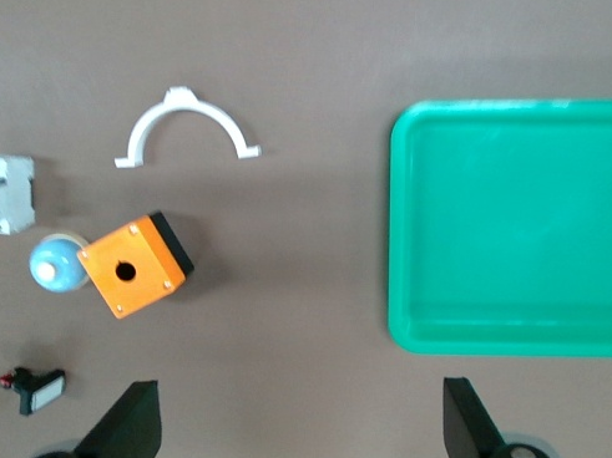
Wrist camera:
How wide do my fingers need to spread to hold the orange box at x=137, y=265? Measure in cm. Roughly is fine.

9 centimeters

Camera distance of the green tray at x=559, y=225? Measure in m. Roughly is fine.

0.51 meters

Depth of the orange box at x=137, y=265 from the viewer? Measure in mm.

473 millimeters

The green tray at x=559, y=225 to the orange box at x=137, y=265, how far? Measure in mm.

433 millimeters

